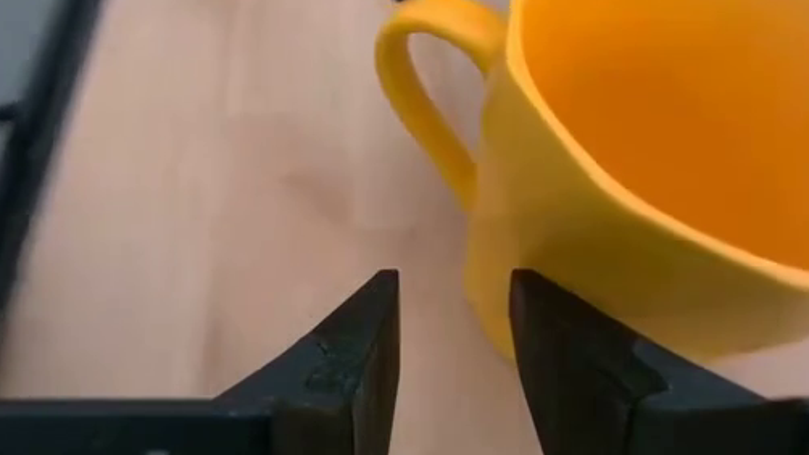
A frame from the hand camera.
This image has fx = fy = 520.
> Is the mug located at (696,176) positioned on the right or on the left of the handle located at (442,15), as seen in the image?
right
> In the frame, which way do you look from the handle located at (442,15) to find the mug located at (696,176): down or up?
down
